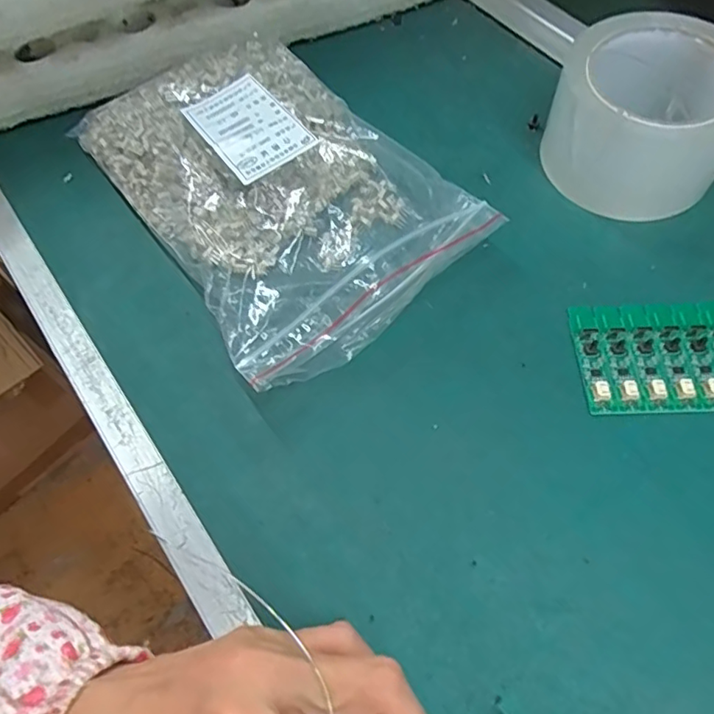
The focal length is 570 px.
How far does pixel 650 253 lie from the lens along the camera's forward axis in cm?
33.1

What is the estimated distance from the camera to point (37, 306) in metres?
0.319

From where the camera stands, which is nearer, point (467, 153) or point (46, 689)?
point (46, 689)

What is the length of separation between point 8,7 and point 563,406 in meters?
0.404

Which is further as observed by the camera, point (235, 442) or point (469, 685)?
point (235, 442)

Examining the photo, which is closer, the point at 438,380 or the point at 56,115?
the point at 438,380

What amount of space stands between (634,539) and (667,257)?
16.6 cm

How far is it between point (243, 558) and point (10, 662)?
91 mm

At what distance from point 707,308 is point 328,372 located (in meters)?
0.210

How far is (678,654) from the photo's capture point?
0.767ft

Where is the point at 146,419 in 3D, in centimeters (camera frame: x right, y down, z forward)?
(-10.7, 3.1, 28.9)

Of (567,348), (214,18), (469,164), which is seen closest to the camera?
(567,348)

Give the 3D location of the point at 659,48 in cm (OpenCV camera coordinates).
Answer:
(17.8, -18.2, 33.7)

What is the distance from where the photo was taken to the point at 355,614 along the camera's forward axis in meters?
0.244

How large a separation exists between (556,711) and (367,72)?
39.2cm

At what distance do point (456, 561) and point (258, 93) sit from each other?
11.41 inches

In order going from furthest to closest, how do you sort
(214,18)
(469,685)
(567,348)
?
1. (214,18)
2. (567,348)
3. (469,685)

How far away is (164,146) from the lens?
35.0cm

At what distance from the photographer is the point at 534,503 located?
0.867ft

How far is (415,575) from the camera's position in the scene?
9.92 inches

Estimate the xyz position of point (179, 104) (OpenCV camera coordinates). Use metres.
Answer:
(-0.111, -0.158, 0.358)

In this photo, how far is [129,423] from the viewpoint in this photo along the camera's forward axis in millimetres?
287

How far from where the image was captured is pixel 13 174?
39.2 cm
